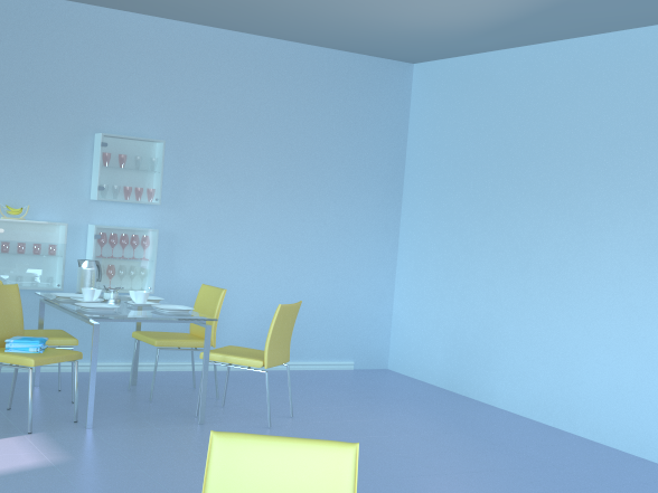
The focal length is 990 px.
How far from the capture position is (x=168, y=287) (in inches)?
281

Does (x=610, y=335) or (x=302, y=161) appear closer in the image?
(x=610, y=335)

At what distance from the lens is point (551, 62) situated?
660cm

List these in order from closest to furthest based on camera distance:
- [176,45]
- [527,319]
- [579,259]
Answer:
[579,259]
[527,319]
[176,45]

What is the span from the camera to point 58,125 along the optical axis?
6.69 metres

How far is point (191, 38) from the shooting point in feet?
23.3

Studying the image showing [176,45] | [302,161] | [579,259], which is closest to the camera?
[579,259]

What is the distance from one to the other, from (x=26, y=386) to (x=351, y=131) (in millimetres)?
3164

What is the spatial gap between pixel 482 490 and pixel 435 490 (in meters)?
0.24

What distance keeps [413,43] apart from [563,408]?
2788 mm

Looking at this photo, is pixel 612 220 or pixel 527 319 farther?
pixel 527 319

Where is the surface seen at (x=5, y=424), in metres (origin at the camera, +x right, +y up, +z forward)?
(-1.68, -0.92, 5.16)

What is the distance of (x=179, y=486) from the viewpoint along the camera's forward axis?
4.27 meters

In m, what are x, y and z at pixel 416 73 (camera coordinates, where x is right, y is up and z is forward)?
(0.71, 1.40, 8.00)

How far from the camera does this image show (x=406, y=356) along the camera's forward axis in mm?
7881

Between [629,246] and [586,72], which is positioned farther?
[586,72]

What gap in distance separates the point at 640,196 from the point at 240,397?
2776 millimetres

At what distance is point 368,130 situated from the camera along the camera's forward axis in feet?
25.9

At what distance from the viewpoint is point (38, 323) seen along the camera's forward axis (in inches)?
244

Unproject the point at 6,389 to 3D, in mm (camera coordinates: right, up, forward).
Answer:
(-1960, -870, 6053)

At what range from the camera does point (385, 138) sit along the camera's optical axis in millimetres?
7971

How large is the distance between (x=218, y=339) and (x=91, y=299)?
1715 millimetres

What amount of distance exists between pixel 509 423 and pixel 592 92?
84.7 inches
